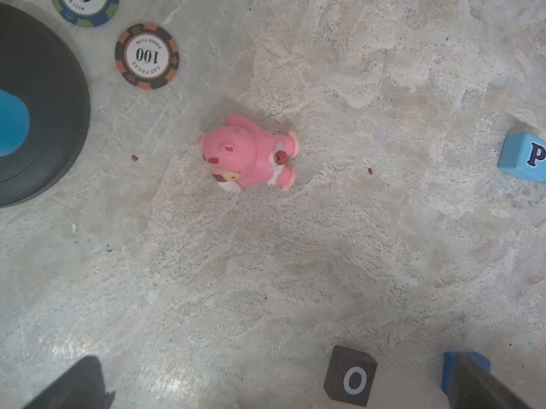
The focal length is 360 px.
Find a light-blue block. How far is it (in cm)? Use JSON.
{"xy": [526, 157], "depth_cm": 27.4}
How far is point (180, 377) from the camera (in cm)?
23.8
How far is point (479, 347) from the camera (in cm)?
28.6
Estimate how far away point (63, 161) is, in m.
0.21
